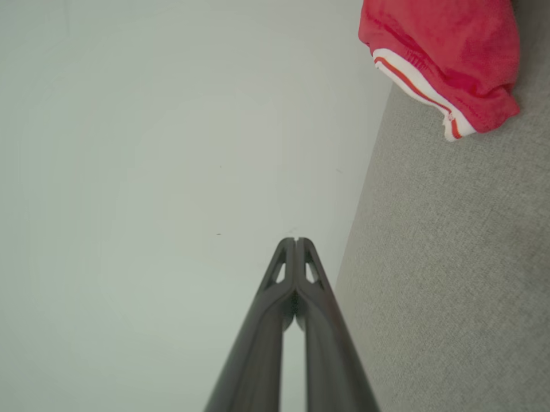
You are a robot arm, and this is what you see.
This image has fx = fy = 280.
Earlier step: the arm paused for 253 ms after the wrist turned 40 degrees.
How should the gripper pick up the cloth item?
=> Pinch a raised fold gently, then lift slowly.
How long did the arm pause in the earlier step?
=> 253 ms
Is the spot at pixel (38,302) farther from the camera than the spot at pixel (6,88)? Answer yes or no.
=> yes
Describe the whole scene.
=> The view is tilted, with a plain pale wall filling the left side and a grey, textured surface on the right. A crumpled red cloth item with a white, red-striped band lies on the grey surface near the top. The grey jaws of a gripper reach up from the bottom and meet at a point.
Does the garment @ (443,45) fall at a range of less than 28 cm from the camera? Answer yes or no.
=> yes
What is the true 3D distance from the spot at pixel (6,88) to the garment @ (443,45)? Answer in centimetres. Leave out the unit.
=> 55.3
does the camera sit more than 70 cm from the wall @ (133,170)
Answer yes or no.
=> no
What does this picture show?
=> A gripper points toward a grey fabric-like surface beside a pale wall, with a piece of red cloth at the upper right.
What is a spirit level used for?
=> It is used to check whether a surface is level or upright.
